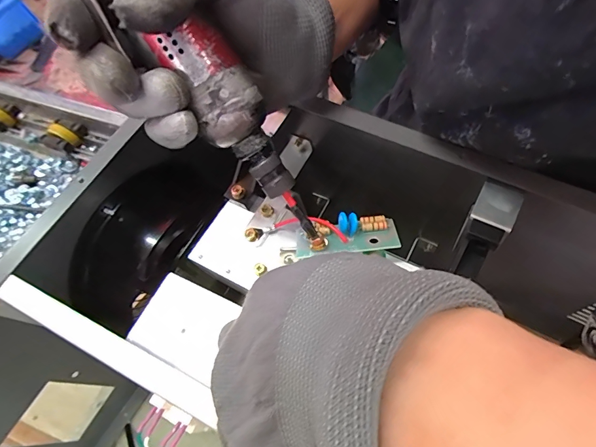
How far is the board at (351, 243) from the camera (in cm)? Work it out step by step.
Edges: (296, 241), (398, 234)
True span ~ 6.6 cm
Apparent span = sqrt((398 - 296)**2 + (241 - 234)**2) = 102 px
Focal length ~ 380 px
Depth = focal length * true span / apparent span = 380 * 6.6 / 102 = 24.6 cm
